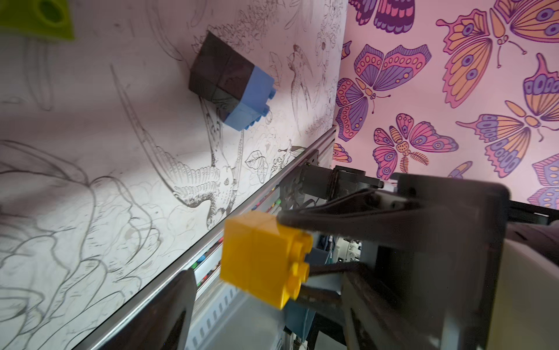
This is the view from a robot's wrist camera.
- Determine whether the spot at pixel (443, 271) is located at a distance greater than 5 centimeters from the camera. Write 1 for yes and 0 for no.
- 1
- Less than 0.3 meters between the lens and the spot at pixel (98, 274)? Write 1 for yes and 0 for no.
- 1
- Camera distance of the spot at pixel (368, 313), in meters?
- Depth: 0.077 meters.
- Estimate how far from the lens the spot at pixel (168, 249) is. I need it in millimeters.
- The spot at pixel (168, 249) sits about 179 millimeters away.
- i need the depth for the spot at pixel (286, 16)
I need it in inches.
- I'd say 10.3 inches.
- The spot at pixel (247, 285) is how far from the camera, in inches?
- 3.9 inches from the camera.
